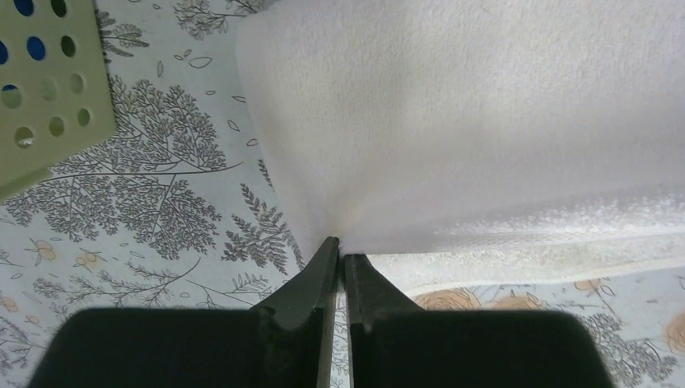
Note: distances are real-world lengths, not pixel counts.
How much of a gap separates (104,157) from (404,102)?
162 mm

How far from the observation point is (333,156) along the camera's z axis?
0.169m

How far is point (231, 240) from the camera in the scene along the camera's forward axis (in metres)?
0.206

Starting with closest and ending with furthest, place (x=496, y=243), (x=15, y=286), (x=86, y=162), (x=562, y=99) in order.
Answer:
(x=562, y=99)
(x=496, y=243)
(x=86, y=162)
(x=15, y=286)

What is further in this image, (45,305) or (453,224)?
(45,305)

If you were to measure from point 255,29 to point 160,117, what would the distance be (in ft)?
0.224

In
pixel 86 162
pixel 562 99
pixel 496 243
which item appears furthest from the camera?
pixel 86 162

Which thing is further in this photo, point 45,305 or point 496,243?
point 45,305

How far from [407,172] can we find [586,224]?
0.085m

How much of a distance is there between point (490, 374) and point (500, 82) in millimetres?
142

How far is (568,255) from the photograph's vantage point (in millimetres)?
179

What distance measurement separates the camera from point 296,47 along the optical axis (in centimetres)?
15.1

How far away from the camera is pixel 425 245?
0.171 meters

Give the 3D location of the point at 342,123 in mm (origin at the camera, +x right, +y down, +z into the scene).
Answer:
(0, -32, 162)

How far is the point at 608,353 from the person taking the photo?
0.212 metres

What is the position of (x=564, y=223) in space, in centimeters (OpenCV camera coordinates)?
(10.2, 1.4, 16.1)

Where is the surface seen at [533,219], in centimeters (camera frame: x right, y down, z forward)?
(8.9, 1.2, 16.2)

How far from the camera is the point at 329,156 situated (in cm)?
16.9

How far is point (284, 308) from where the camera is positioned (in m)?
0.076

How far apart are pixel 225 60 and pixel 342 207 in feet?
0.286

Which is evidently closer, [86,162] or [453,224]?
[453,224]

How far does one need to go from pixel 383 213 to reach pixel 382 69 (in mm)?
66

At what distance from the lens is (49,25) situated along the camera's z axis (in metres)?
0.135
